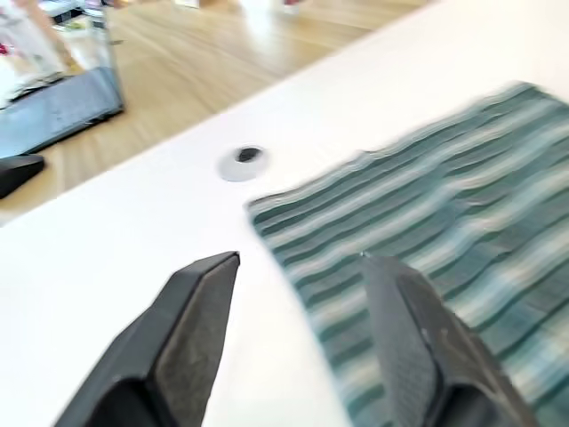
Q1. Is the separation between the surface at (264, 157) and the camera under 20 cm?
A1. No

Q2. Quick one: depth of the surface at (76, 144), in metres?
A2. Around 0.395 m

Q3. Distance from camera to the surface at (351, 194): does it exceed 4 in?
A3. Yes

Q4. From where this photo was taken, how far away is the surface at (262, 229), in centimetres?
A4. Around 23.0 cm

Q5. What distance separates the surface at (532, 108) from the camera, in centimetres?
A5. Around 25.1 cm

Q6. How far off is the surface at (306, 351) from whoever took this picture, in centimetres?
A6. Around 16.4 cm

